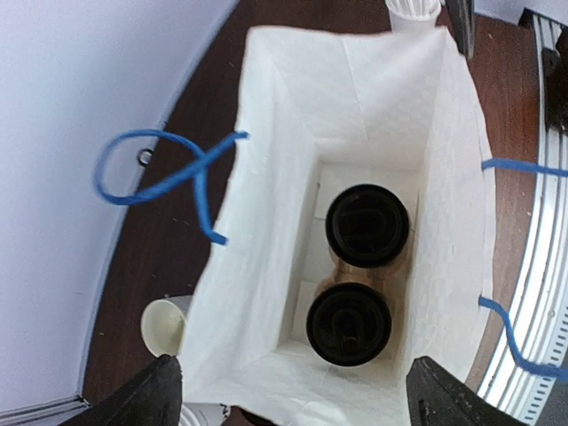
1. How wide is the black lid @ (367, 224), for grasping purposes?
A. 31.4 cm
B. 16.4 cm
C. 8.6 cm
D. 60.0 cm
C
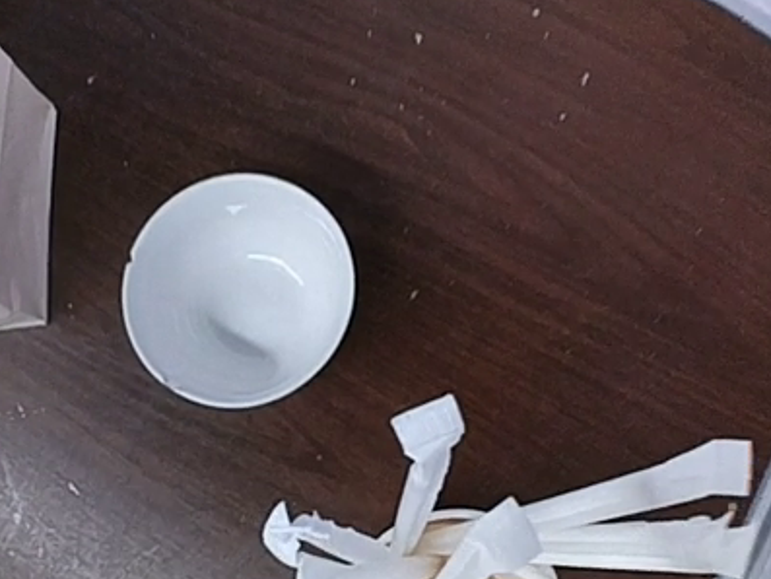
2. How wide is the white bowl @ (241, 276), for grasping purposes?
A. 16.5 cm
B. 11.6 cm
B
